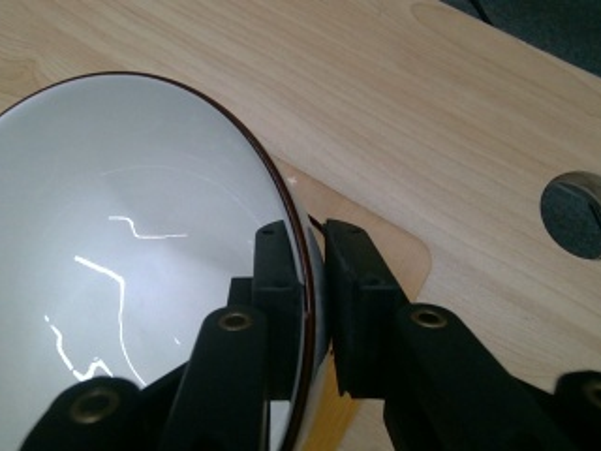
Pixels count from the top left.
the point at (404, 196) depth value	22.6 centimetres
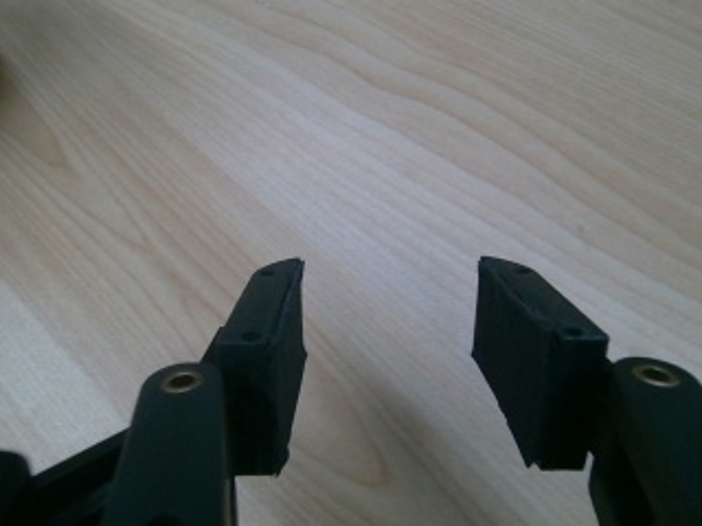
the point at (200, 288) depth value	15.3 centimetres
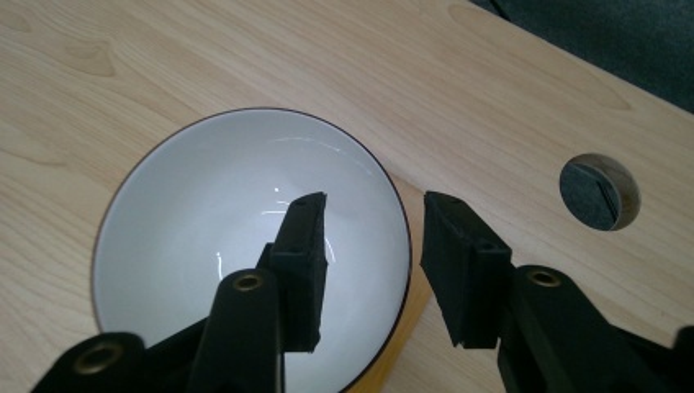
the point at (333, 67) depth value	23.0 centimetres
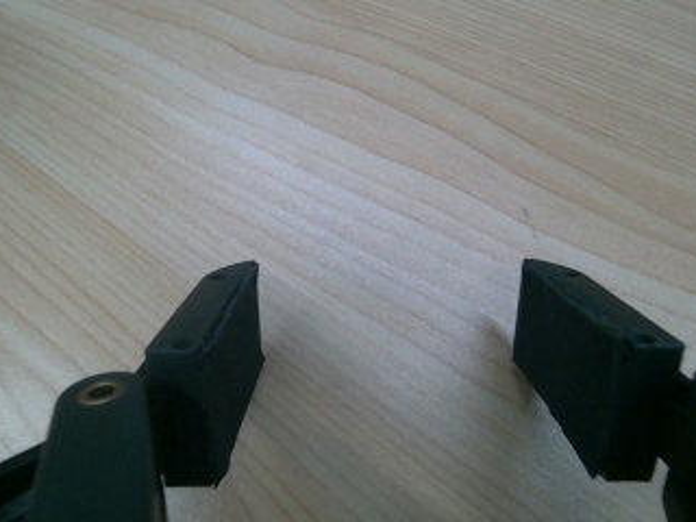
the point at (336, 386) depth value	10.4 centimetres
